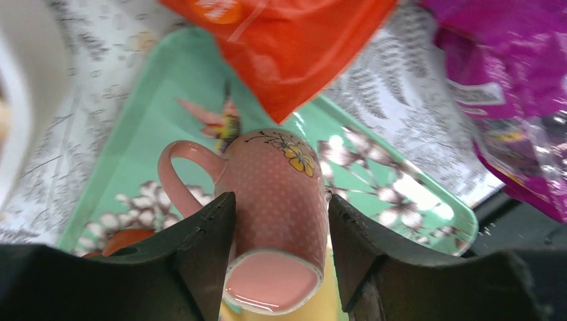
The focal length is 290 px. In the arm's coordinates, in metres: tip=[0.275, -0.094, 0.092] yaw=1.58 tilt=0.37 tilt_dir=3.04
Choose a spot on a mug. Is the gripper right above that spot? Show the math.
Mug: pixel (266, 168)
Where the gripper would land: (280, 199)
Offset right in the picture ≈ -0.007 m
Offset up in the picture ≈ 0.013 m
Picture right, in the arm's axes = (cos(yaw), sin(yaw)) = (cos(1.58), sin(1.58)) = (-0.009, 1.000)
Picture up, in the arm's axes = (-sin(yaw), cos(yaw)) = (-1.000, -0.009)
Move = offset right × picture right + offset up × picture up = -0.007 × (-0.009, 1.000) + 0.013 × (-1.000, -0.009) = (-0.013, -0.007) m
Target = tip + move = (0.275, -0.094) + (-0.013, -0.007) = (0.262, -0.101) m
Length of the move = √((-0.013)² + (-0.007)²) = 0.015 m
Lined up (within 0.02 m)? 0.015 < 0.02, so yes
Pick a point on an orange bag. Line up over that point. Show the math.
Orange bag: pixel (290, 41)
Where the gripper would land: (280, 199)
Offset right in the picture ≈ 0.008 m
Offset up in the picture ≈ 0.071 m
Picture right, in the arm's axes = (cos(yaw), sin(yaw)) = (cos(1.58), sin(1.58)) = (-0.009, 1.000)
Picture up, in the arm's axes = (-sin(yaw), cos(yaw)) = (-1.000, -0.009)
Move = offset right × picture right + offset up × picture up = 0.008 × (-0.009, 1.000) + 0.071 × (-1.000, -0.009) = (-0.071, 0.007) m
Target = tip + move = (0.275, -0.094) + (-0.071, 0.007) = (0.204, -0.087) m
Length of the move = √((-0.071)² + 0.007²) = 0.071 m
Already lined up (within 0.02 m)? 0.071 ≥ 0.02, so no
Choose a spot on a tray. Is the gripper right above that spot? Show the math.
Tray: pixel (371, 175)
Where the gripper would land: (280, 199)
Offset right in the picture ≈ 0.078 m
Offset up in the picture ≈ -0.036 m (as if seen from straight overhead; perspective puts the point's pixel above the landing spot)
Picture right, in the arm's axes = (cos(yaw), sin(yaw)) = (cos(1.58), sin(1.58)) = (-0.009, 1.000)
Picture up, in the arm's axes = (-sin(yaw), cos(yaw)) = (-1.000, -0.009)
Move = offset right × picture right + offset up × picture up = 0.078 × (-0.009, 1.000) + (-0.036) × (-1.000, -0.009) = (0.035, 0.078) m
Target = tip + move = (0.275, -0.094) + (0.035, 0.078) = (0.310, -0.016) m
Length of the move = √(0.035² + 0.078²) = 0.085 m
Lined up (within 0.02 m)? 0.085 ≥ 0.02, so no
